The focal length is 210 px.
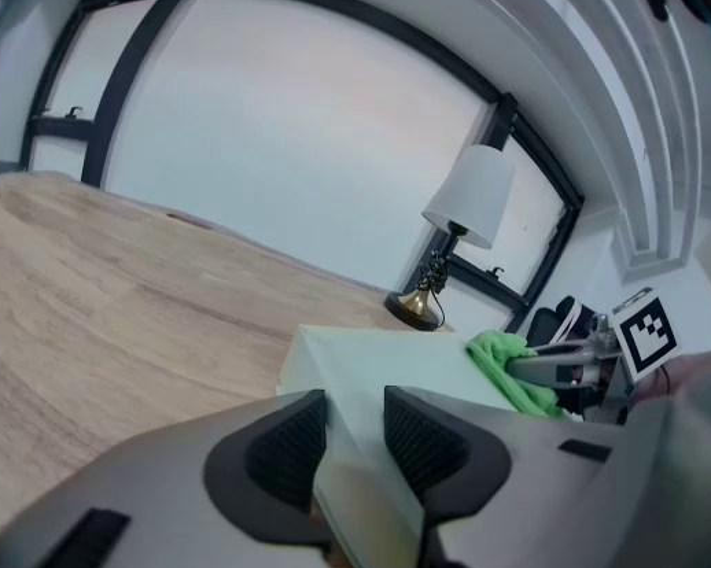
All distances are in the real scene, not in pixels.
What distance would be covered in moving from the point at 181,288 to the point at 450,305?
1122 mm

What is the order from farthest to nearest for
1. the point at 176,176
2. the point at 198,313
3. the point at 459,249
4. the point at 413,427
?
the point at 459,249 → the point at 176,176 → the point at 198,313 → the point at 413,427

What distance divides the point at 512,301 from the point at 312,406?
1435 mm

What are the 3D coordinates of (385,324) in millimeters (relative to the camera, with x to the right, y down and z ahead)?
(52, 71, 358)

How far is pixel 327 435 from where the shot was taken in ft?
0.337

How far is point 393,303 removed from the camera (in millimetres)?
427

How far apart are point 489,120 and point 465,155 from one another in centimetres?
74.9

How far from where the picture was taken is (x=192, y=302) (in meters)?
0.186

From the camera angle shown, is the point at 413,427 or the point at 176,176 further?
the point at 176,176

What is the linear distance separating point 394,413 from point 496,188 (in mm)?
397

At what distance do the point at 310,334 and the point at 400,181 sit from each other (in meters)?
0.840

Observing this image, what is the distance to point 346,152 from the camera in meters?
0.733

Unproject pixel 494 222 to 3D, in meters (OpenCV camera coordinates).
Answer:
(0.252, -0.112, 0.329)

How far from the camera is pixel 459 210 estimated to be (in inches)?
12.95

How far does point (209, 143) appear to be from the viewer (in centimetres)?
61.8

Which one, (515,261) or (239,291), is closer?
(239,291)

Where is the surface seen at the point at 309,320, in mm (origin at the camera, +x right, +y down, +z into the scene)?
(-60, 48, 264)

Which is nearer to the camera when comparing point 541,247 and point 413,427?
point 413,427

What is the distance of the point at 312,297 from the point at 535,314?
4.230 feet

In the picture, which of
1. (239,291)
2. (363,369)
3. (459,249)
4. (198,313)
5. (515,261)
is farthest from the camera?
(515,261)

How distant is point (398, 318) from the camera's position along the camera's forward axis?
16.03 inches

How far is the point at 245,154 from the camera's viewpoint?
66.5cm

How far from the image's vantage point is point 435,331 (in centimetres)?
43.4
